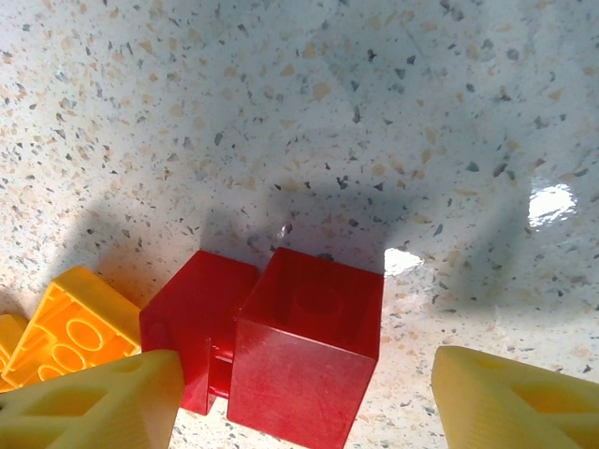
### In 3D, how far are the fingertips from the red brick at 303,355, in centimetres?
1.3 centimetres

